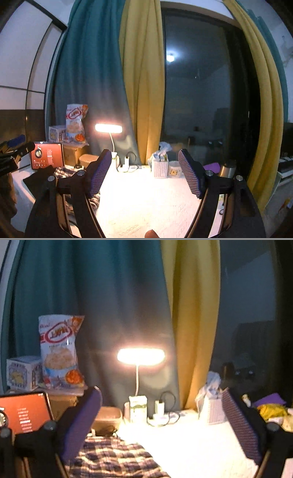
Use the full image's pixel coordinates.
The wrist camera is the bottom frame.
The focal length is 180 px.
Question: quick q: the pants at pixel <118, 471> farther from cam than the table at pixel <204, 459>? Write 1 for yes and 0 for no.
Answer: 0

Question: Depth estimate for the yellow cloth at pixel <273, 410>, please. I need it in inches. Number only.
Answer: 22.3

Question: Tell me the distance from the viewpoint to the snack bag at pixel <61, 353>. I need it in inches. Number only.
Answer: 23.7

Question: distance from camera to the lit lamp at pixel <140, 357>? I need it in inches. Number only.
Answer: 23.2

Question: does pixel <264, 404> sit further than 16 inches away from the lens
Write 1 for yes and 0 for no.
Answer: 1

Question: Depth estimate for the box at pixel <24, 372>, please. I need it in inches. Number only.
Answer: 20.2

